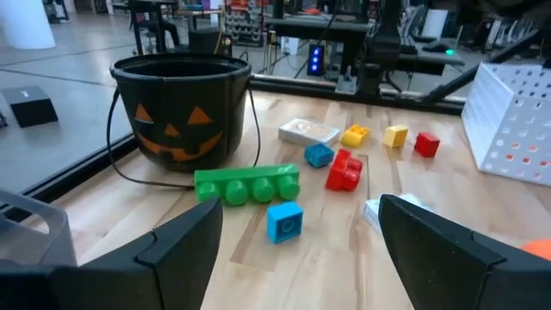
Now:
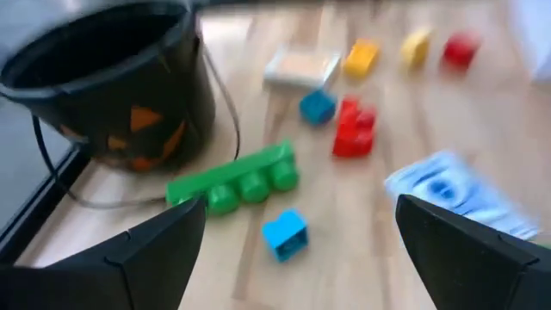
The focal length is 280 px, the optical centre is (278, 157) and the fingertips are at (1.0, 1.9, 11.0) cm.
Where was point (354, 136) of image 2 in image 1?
[345, 171]
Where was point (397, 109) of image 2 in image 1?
[379, 170]
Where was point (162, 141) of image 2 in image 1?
[202, 140]
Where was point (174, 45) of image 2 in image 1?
[237, 74]
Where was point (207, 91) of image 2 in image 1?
[241, 122]
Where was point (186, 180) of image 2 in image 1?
[211, 172]
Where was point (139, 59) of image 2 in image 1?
[213, 75]
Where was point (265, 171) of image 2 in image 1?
[273, 181]
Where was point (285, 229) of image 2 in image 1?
[286, 210]
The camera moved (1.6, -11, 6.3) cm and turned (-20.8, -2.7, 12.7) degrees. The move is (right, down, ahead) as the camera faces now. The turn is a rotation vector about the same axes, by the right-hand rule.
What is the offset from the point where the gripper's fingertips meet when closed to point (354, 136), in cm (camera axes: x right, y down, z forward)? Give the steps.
Match in image 1: (345, 171)
Lens distortion: small
With the camera's turn undone = (345, 171) rotated by (20.8, 2.7, -12.7) degrees = (353, 48)
Parallax in y = 48 - 136 = -88 px
Pixels from centre = 48 - 157 = -109 px
Depth = (focal length × move down - pixels from centre × move ahead) / parallax = (280 × (-11) - (-109) × 6.3) / (-88) = (-3080 - (-686.7)) / (-88) = -2393.3 / (-88) = 27.2 cm
Right of the camera = (x - centre x) × depth / focal length = (354 - 278) × 27.2 / 280 = 7.4 cm
Down from the camera = (y - centre y) × depth / focal length = (136 - 157) × 27.2 / 280 = -2.0 cm
Offset = (right, down, depth) - fingertips = (7.4, -2.0, 27.2) - (1.0, 1.9, 11.0) = (6.4, -3.9, 16.2) cm
Between the fingers? no
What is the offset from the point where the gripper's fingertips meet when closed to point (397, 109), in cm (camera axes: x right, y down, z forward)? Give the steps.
Match in image 1: (379, 170)
Lens distortion: small
With the camera's turn undone = (379, 170) rotated by (20.8, 2.7, -12.7) degrees = (390, 38)
Parallax in y = 38 - 109 = -71 px
Pixels from centre = 38 - 157 = -119 px
Depth = (focal length × move down - pixels from centre × move ahead) / parallax = (280 × (-11) - (-119) × 6.3) / (-71) = (-3080 - (-749.7)) / (-71) = -2330.3 / (-71) = 32.8 cm
Right of the camera ≈ 14.1 cm
Down from the camera ≈ -5.7 cm
Offset = (right, down, depth) - fingertips = (14.1, -5.7, 32.8) - (1.0, 1.9, 11.0) = (13.1, -7.6, 21.8) cm
Between the fingers? no
